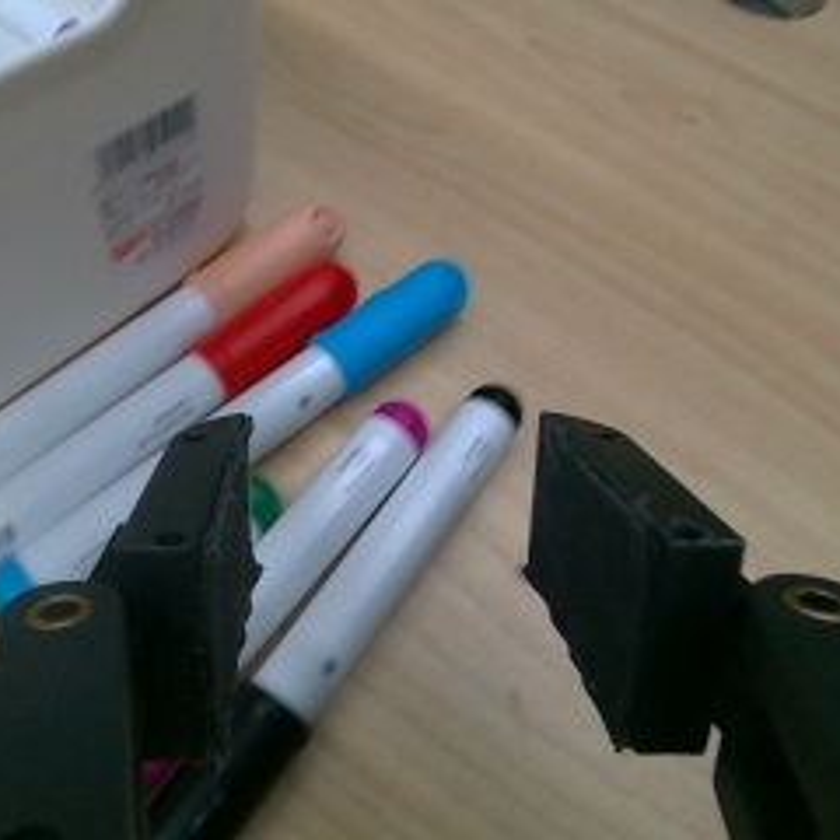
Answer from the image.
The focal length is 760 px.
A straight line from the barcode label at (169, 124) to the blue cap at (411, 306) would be 7 centimeters long.
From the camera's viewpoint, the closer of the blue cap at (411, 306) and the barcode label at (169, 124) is the barcode label.
